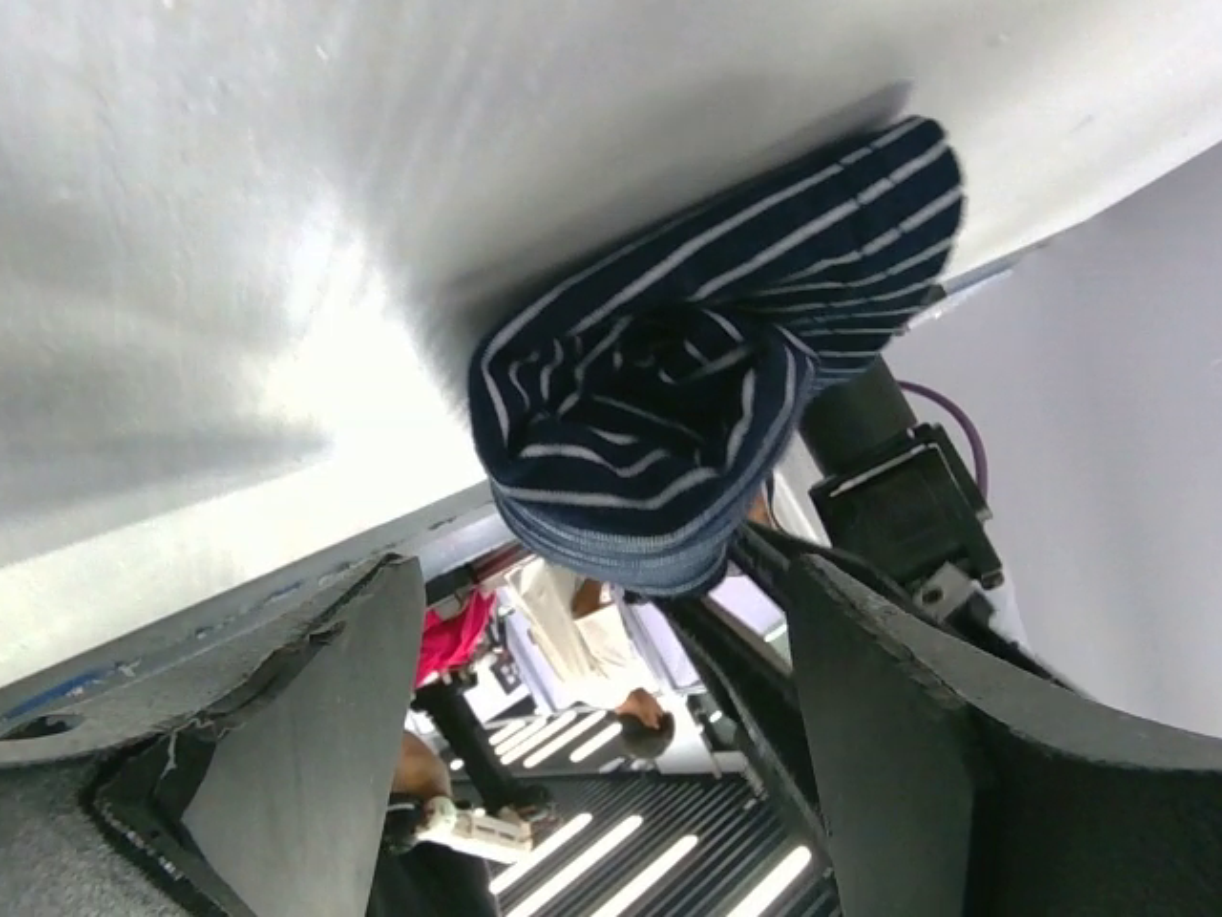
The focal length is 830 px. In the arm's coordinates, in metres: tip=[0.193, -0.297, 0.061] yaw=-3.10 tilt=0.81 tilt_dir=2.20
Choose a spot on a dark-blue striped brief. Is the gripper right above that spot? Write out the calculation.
Dark-blue striped brief: pixel (707, 430)
Spot straight below the gripper: (490, 371)
Error right in the image: about 0.025 m
Error up in the image: about 0.026 m, ignoring height (the point only appears below the landing spot because of the viewpoint)
Image right, in the arm's axes = (cos(yaw), sin(yaw)) = (cos(-3.10), sin(-3.10)) = (-0.999, -0.042)
Image up, in the arm's axes = (-sin(yaw), cos(yaw)) = (0.042, -0.999)
Move = error right * image right + error up * image up = 0.025 * (-0.999, -0.042) + 0.026 * (0.042, -0.999) = (-0.024, -0.027) m
New position = tip + move = (0.193, -0.297) + (-0.024, -0.027) = (0.169, -0.324) m
Distance to move = sqrt((-0.024)^2 + (-0.027)^2) = 0.036 m
Lined up (within 0.02 m)? 0.036 >= 0.02, so no
